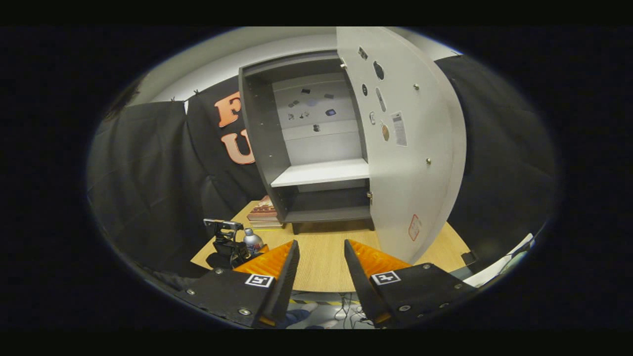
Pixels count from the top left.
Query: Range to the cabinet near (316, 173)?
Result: Roughly 0.650 meters from the viewpoint.
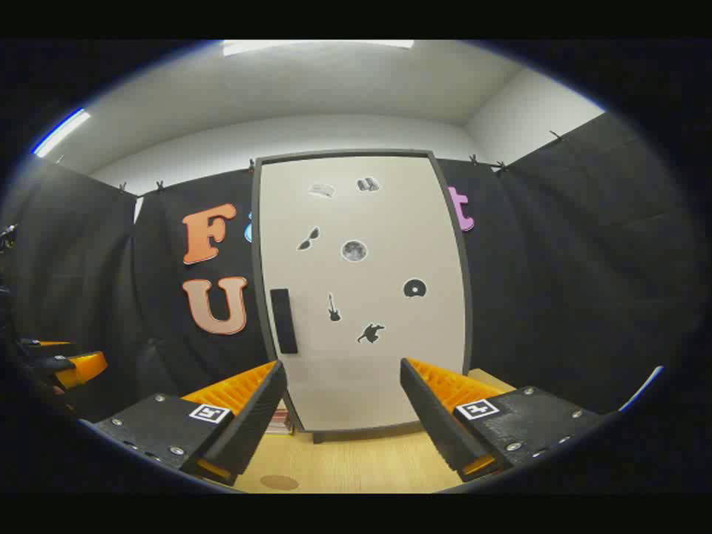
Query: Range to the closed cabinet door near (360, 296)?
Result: Roughly 0.391 meters from the viewpoint.
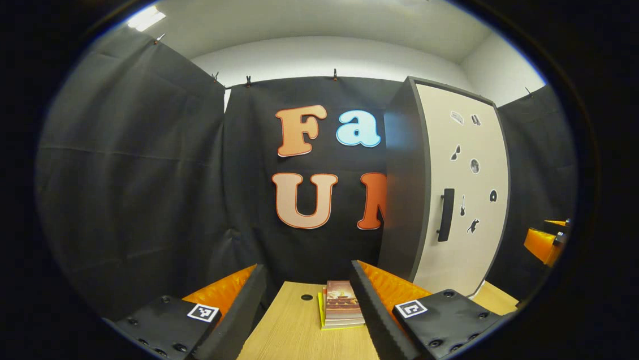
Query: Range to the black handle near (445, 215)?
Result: Roughly 0.345 meters from the viewpoint.
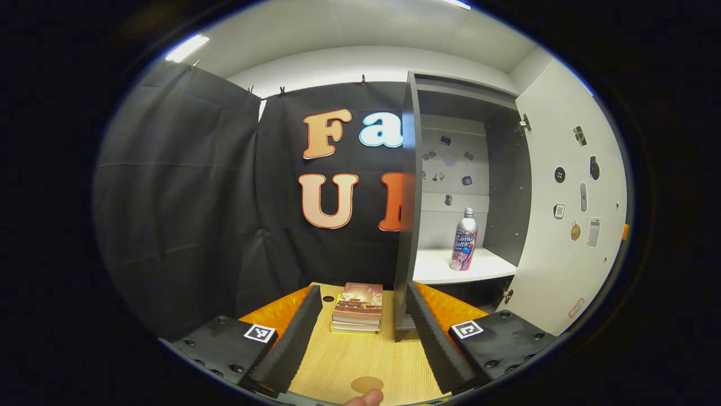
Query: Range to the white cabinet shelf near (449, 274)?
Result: Roughly 0.439 meters from the viewpoint.
